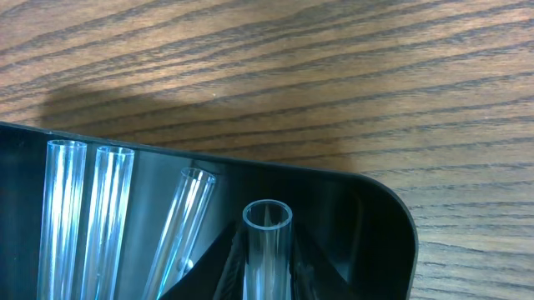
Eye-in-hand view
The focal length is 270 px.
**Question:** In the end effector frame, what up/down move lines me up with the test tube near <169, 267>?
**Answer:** Down: 1.9 in.

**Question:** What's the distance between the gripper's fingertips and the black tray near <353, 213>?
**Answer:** Approximately 1.9 in.

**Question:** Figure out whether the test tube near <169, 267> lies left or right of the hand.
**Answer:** Left.

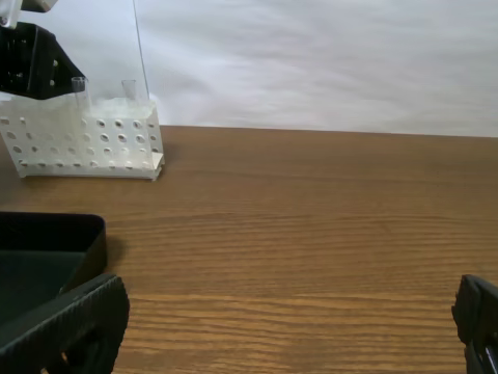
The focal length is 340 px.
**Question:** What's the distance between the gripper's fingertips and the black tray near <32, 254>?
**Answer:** Approximately 13.6 in.

